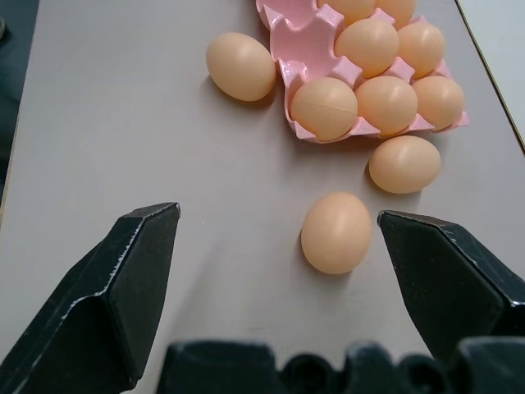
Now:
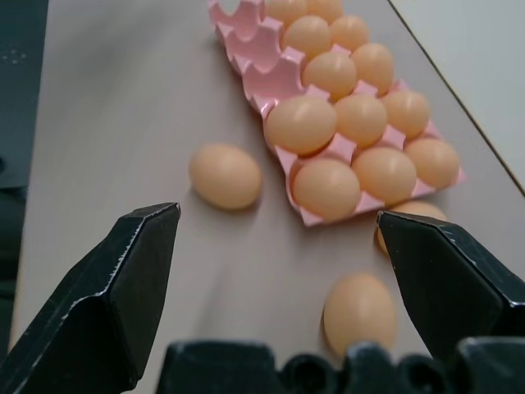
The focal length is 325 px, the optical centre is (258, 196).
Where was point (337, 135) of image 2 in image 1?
[344, 57]
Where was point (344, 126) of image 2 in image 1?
[353, 50]
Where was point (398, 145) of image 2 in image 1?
[405, 78]
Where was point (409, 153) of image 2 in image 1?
[415, 87]
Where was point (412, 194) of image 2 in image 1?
[410, 128]
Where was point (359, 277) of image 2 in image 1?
[343, 195]
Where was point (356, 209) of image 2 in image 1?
[351, 132]
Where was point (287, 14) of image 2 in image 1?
out of view
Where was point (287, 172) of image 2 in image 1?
[287, 86]
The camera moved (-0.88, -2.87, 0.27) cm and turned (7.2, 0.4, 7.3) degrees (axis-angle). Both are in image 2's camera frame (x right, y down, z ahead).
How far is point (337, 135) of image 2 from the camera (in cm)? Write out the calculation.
Match in image 1: (344, 57)
Lens distortion: small
Without the rotation = (344, 57) rotated by (-7.2, -0.4, -7.3) degrees = (323, 94)
Disparity in y = 94 - 135 = -41 px
Pixels from centre = 94 - 196 = -102 px
Depth = (focal length * move down - pixels from centre * move ahead) / disparity = (325 * (-2.87) - (-102) * 0.27) / (-41) = (-932.75 - (-27.54)) / (-41) = -905.21 / (-41) = 22.1 cm
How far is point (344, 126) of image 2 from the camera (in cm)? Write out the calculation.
Match in image 1: (353, 50)
Lens distortion: small
Without the rotation = (353, 50) rotated by (-7.2, -0.4, -7.3) degrees = (330, 87)
Disparity in y = 87 - 126 = -39 px
Pixels from centre = 87 - 196 = -109 px
Depth = (focal length * move down - pixels from centre * move ahead) / disparity = (325 * (-2.87) - (-109) * 0.27) / (-39) = (-932.75 - (-29.43)) / (-39) = -903.32 / (-39) = 23.2 cm
